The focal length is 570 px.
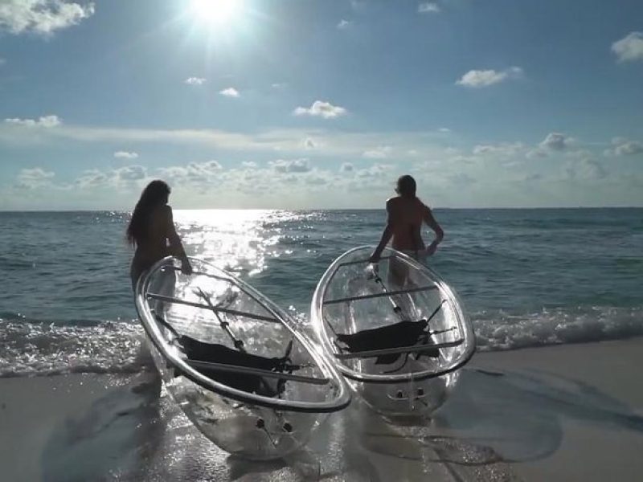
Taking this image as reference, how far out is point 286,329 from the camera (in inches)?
168

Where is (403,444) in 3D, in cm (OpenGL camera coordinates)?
(50, -123, -342)

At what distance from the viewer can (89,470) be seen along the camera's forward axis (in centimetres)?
319

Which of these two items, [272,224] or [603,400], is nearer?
[603,400]

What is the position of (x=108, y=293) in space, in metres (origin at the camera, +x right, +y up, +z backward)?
(-3.59, -0.89, -9.59)

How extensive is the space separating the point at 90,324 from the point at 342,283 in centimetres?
371

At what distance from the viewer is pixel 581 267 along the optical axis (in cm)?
1355

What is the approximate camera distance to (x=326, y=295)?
5191mm

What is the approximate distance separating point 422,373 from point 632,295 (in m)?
7.57

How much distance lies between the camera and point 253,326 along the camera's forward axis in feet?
14.8

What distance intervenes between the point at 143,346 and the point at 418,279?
8.60 ft

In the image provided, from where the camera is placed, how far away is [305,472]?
305cm

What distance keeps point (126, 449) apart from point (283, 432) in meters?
1.12

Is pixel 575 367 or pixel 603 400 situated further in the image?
pixel 575 367

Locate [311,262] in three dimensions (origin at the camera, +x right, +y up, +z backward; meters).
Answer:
(-0.27, -0.57, -15.26)

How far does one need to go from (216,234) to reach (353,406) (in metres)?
29.1

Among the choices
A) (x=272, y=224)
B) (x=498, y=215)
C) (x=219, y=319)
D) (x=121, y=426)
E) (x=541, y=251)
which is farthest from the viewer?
(x=498, y=215)

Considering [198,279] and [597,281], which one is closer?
[198,279]

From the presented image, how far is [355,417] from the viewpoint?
12.5 ft

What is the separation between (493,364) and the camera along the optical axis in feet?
17.5

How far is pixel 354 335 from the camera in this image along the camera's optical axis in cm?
398

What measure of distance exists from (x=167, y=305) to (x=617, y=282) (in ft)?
31.1

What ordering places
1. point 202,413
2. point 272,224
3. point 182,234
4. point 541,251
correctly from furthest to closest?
1. point 272,224
2. point 182,234
3. point 541,251
4. point 202,413
